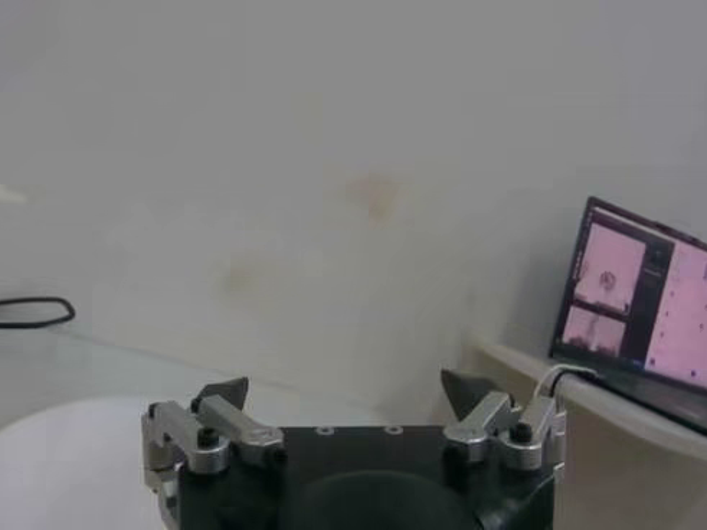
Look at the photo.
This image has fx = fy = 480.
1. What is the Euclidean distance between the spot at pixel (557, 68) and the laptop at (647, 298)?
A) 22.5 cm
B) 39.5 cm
B
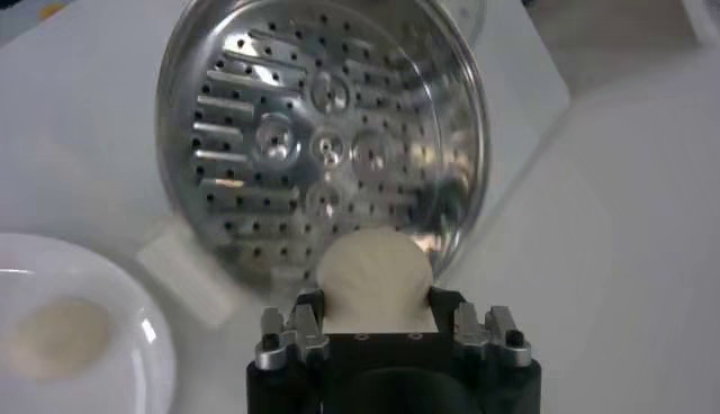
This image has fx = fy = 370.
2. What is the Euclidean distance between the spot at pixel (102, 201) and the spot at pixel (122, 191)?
2.1 cm
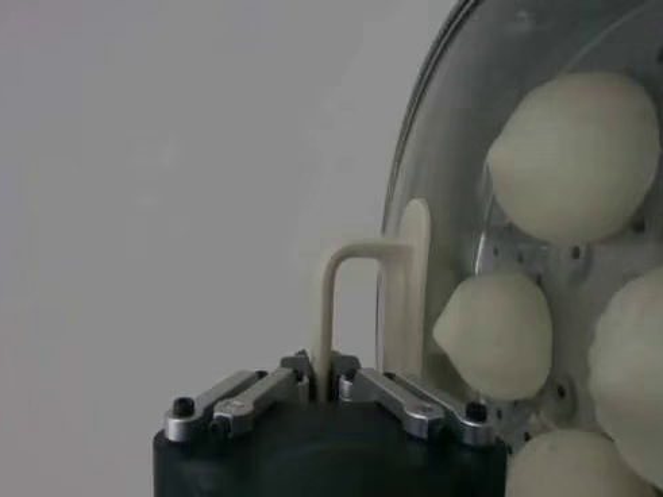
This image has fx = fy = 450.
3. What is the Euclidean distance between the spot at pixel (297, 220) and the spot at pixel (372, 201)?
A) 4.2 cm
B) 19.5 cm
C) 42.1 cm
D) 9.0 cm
D
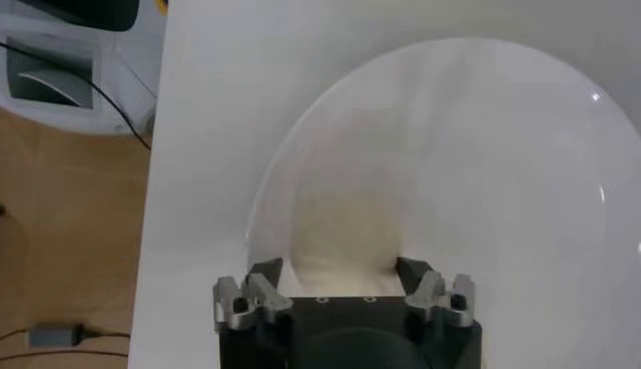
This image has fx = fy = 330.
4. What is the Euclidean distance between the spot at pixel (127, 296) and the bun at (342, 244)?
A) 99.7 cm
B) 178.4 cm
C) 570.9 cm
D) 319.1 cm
A
